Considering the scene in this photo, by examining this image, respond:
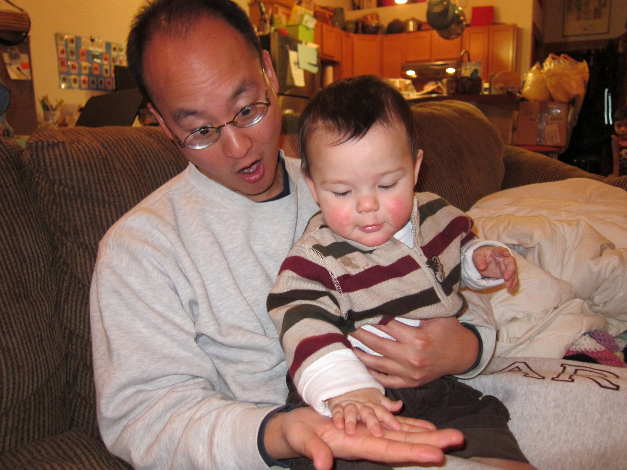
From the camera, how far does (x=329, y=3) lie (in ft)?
27.6

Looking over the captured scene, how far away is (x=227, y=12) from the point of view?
1.03 metres

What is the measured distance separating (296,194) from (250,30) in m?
0.40

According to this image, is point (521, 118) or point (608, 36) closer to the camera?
point (521, 118)

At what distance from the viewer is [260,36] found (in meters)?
5.04

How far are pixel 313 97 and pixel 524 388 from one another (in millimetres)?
769

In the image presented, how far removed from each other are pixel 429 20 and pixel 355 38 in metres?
4.40

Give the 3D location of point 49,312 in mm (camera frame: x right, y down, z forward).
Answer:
(-588, 174, 1051)

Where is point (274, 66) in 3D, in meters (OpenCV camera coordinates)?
(-0.42, -1.83, 5.10)

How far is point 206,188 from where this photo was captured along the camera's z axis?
106 cm

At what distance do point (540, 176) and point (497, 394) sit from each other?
1.38 metres

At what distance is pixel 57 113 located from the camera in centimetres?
386

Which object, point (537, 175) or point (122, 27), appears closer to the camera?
point (537, 175)

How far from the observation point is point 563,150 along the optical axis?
5.20m

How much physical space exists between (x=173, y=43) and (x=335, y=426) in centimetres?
79

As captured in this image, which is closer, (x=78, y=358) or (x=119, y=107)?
(x=78, y=358)

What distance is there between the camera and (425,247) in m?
1.02

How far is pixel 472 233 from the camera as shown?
1166mm

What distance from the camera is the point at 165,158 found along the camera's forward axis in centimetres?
128

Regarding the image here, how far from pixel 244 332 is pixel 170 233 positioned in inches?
10.1

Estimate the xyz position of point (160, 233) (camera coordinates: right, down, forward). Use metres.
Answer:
(-0.32, 0.00, 0.98)

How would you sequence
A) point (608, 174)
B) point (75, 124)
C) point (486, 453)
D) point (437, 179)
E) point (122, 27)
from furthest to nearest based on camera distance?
point (608, 174) > point (122, 27) > point (75, 124) > point (437, 179) > point (486, 453)

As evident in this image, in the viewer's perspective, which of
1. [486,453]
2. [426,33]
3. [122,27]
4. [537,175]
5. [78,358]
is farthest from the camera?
[426,33]
